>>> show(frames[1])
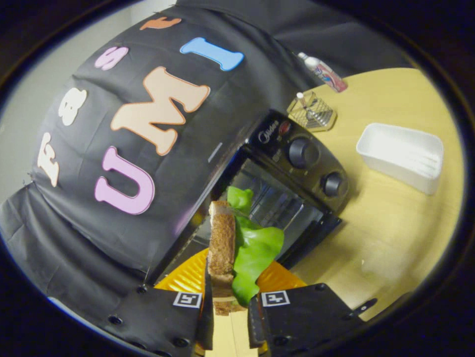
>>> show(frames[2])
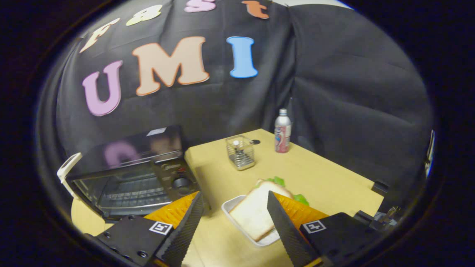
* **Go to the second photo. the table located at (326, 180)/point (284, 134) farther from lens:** Point (284, 134)
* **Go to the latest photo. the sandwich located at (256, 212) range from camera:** 0.200 m
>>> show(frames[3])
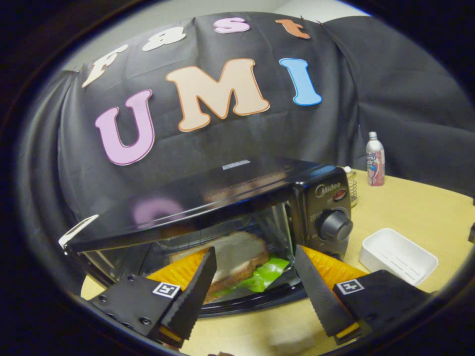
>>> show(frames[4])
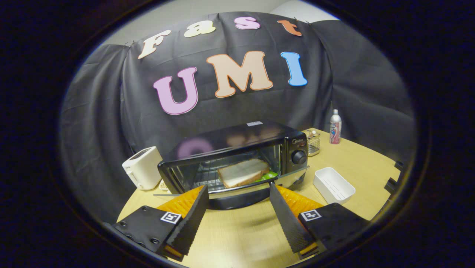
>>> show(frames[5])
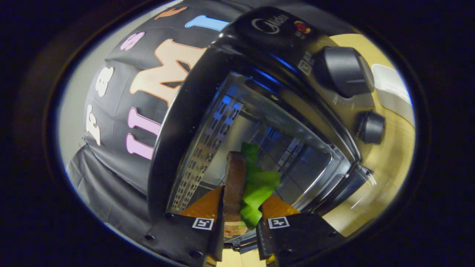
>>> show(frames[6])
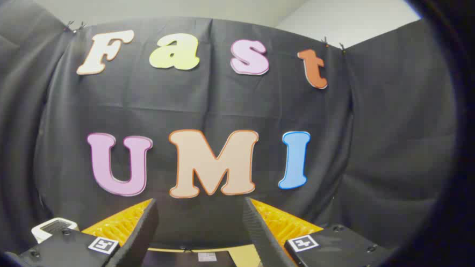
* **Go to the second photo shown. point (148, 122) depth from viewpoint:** 0.556 m
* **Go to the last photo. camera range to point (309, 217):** 0.814 m
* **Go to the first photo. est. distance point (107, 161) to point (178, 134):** 0.342 m
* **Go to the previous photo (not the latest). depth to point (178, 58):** 0.374 m
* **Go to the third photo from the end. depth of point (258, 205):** 0.273 m
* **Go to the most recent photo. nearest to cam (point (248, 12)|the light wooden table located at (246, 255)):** The light wooden table located at (246, 255)
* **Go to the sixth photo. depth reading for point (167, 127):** 0.626 m
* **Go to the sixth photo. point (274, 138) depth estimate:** 0.763 m
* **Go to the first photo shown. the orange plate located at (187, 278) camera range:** 0.081 m
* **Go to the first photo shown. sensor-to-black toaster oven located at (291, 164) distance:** 0.158 m
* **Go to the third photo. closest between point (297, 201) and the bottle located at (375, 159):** Point (297, 201)
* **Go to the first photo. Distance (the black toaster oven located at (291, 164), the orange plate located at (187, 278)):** 0.146 m
